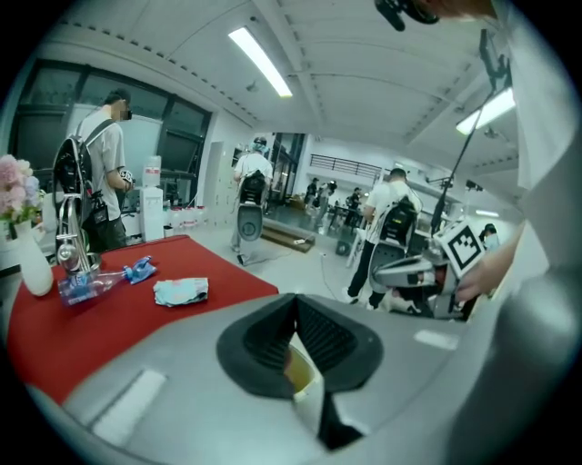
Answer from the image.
How far off is the packet at (181, 291) from the spot at pixel (224, 241)?
Approx. 2.23 meters
How far off is the spot at pixel (288, 232) from the spot at pixel (341, 293)?
Approx. 1.82 meters
How far off is the spot at pixel (220, 193) from the spot at pixel (209, 187)?
Approx. 0.27 meters
How far off is the spot at pixel (206, 151) from the spot at pixel (244, 145)?
Approx. 0.83 meters
I'd like the distance from the camera to the packet at (181, 291).
Approx. 0.29 meters
Okay, the spot at pixel (341, 293) versus the spot at pixel (206, 151): which one's closer to the camera?
The spot at pixel (341, 293)
Work out how far the spot at pixel (220, 193) is from the camera's viewpoint.
Approx. 2.52 meters
1 meter: is the spot at pixel (244, 145) farther than that from the camera?
Yep
